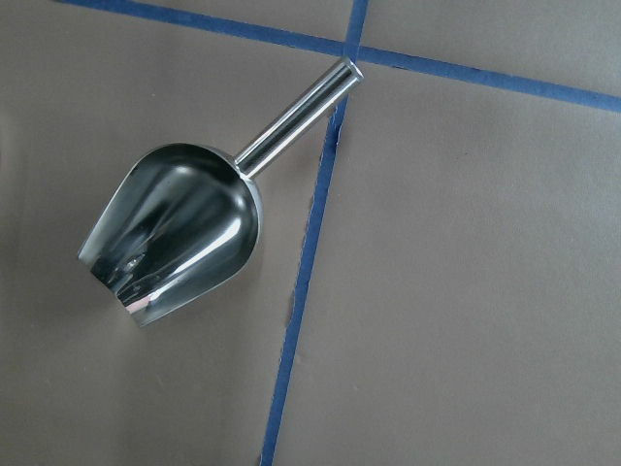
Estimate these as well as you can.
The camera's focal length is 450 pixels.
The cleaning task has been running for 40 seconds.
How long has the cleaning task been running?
It has been running for 40 seconds.
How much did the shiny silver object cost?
Can't tell from the photo.
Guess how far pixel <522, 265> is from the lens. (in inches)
12.9 in.
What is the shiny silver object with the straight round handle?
It is a metal scoop.
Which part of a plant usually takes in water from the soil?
The roots
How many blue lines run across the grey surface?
There are two blue lines.
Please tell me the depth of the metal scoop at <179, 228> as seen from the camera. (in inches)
Roughly 11.9 in from the viewpoint.
